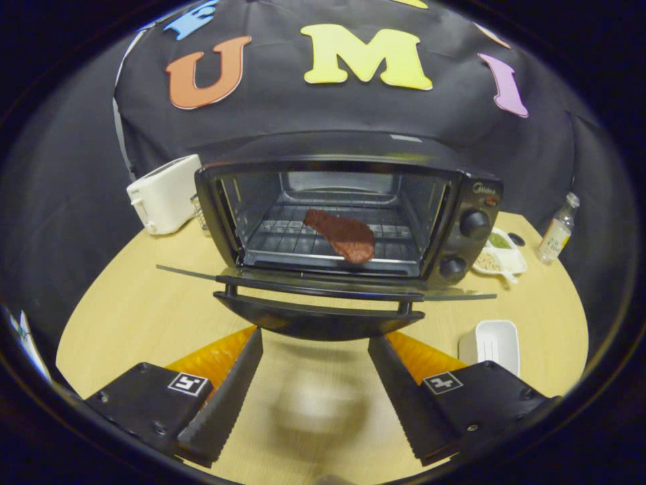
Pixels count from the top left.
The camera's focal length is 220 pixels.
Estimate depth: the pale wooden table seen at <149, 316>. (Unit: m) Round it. The pale wooden table seen at <149, 316> has a depth from the camera of 0.23 meters.
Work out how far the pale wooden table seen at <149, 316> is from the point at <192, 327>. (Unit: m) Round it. A string stretched from the pale wooden table seen at <149, 316> to the point at <192, 327> would measure 0.09 meters.
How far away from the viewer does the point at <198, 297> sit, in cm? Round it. The z-distance from the camera to the point at <198, 297> is 28 centimeters.
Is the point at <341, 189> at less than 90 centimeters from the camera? yes
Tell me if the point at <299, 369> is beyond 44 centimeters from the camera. no
